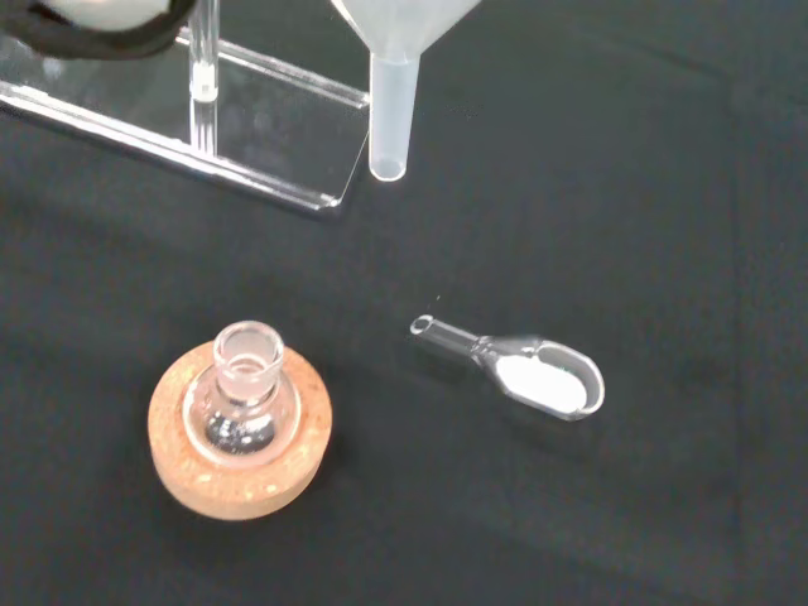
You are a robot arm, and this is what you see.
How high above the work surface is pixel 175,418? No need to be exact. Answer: ~3 cm
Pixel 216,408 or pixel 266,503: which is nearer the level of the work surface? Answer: pixel 266,503
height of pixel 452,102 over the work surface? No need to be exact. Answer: ~0 cm
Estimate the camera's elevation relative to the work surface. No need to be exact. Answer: ~35 cm
